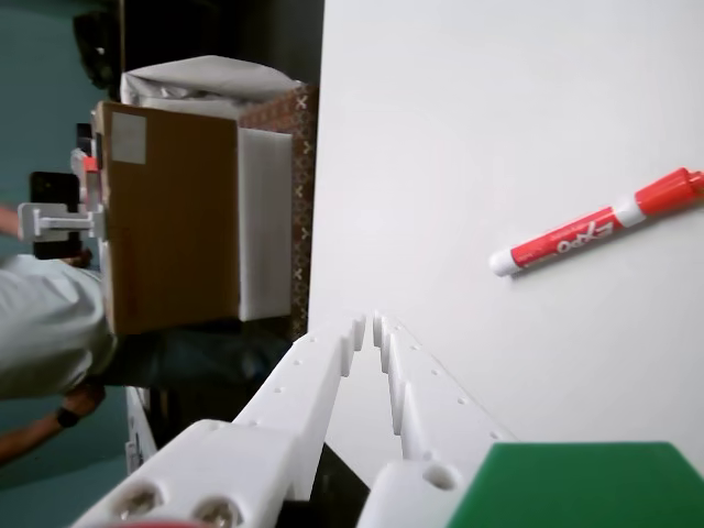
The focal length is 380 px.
nearer item, the point at (77, 83) vs the cardboard box near (175, 215) - The cardboard box near (175, 215)
camera depth of the point at (663, 79) - 20 cm
depth at the point at (81, 482) - 330 cm
3D dist the red marker near (594, 223) to the cardboard box near (175, 215) - 79 cm
